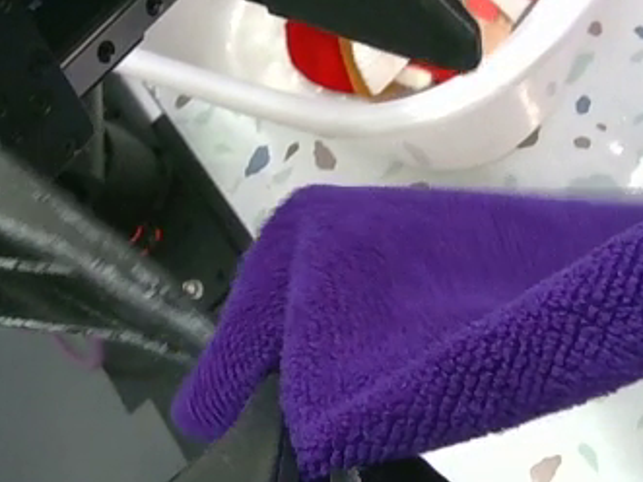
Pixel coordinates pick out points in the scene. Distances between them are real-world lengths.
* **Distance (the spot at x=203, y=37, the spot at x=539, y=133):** 213 mm.
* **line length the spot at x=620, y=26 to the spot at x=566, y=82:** 40 mm.
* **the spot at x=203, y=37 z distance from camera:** 481 mm.
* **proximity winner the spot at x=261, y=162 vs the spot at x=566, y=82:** The spot at x=566, y=82.
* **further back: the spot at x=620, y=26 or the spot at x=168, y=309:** The spot at x=620, y=26.
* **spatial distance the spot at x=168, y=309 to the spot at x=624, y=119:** 326 mm.
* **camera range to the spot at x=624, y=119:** 397 mm.
